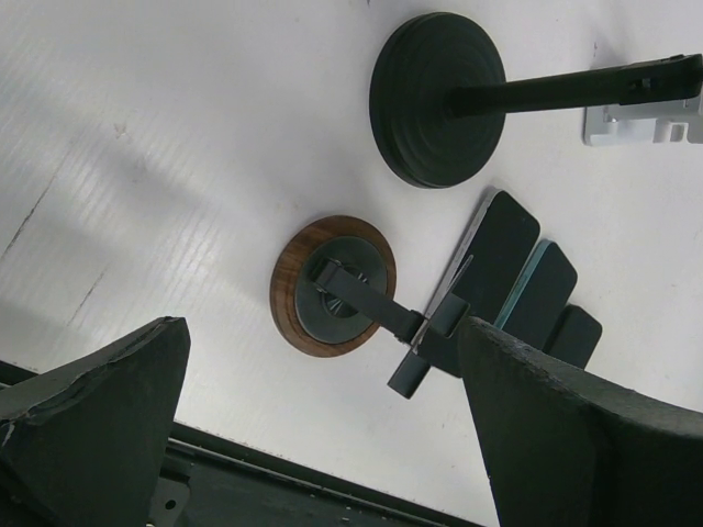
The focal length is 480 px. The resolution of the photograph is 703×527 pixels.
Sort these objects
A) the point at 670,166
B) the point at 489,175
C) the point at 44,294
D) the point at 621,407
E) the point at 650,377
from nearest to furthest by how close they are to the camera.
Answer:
the point at 621,407, the point at 44,294, the point at 489,175, the point at 670,166, the point at 650,377

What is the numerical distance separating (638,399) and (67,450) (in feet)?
0.33

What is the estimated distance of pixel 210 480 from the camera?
29.3cm

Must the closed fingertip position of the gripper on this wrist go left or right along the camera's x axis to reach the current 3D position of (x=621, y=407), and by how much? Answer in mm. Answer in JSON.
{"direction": "right", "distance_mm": 54}

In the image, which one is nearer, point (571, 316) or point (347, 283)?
point (347, 283)

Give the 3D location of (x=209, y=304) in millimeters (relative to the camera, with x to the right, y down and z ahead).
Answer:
(-82, 24, 270)

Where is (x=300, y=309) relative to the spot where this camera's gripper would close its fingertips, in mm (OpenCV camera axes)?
(-22, 8, 143)

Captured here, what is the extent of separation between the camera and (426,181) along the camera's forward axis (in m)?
0.33

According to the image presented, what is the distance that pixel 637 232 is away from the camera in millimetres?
518

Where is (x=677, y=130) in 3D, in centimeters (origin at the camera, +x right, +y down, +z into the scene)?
(27.4, -11.3, 41.4)

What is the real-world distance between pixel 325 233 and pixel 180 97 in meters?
0.11

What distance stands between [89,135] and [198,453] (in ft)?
0.63

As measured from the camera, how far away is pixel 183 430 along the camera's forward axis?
27.7 cm

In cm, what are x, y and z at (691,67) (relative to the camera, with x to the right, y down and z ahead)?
(13.1, -7.6, 19.0)

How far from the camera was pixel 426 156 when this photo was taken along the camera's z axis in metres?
0.32

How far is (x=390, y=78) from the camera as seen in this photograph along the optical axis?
29.4 cm

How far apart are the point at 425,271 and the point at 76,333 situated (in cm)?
23.3

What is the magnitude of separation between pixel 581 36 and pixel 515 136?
0.11 m

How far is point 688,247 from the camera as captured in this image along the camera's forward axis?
594 mm

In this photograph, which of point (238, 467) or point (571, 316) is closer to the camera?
point (238, 467)

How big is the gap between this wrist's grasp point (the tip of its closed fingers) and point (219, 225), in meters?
0.14

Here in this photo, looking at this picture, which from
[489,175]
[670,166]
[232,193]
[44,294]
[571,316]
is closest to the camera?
[44,294]

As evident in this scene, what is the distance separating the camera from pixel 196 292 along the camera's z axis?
0.868 ft

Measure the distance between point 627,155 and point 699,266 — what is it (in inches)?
9.74

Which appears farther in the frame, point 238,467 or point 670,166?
point 670,166

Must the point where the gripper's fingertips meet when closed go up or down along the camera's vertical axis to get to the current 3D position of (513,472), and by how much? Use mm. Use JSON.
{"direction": "down", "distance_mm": 26}

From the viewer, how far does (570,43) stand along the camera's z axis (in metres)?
0.40
